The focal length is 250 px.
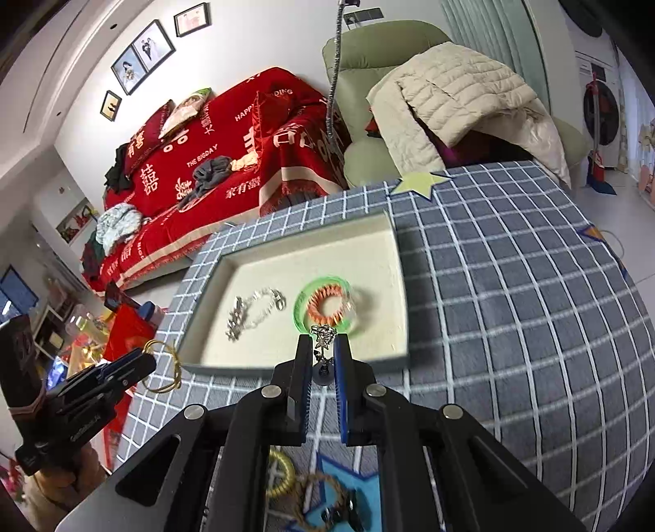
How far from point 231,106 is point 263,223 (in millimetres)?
1347

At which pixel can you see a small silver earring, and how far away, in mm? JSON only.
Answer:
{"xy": [323, 342], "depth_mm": 135}

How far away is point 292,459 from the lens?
18.8 cm

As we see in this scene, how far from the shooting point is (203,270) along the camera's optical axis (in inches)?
18.98

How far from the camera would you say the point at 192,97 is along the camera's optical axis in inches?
50.88

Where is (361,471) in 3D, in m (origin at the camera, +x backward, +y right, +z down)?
(-0.162, 0.034, 0.158)

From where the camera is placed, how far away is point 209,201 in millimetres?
1159

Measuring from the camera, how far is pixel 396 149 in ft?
1.95

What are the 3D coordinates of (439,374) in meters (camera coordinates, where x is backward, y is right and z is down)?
(-0.193, 0.105, 0.083)

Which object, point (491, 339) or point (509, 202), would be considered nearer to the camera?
point (491, 339)

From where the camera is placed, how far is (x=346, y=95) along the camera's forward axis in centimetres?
94.1

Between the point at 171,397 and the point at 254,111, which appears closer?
the point at 171,397

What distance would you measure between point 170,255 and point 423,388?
1576 millimetres

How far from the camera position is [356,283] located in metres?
0.30

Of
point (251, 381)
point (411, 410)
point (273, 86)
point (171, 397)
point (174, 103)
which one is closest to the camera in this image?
point (411, 410)

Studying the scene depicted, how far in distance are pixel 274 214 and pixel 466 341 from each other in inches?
17.12

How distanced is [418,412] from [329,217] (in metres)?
0.39

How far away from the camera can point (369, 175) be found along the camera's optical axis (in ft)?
2.06
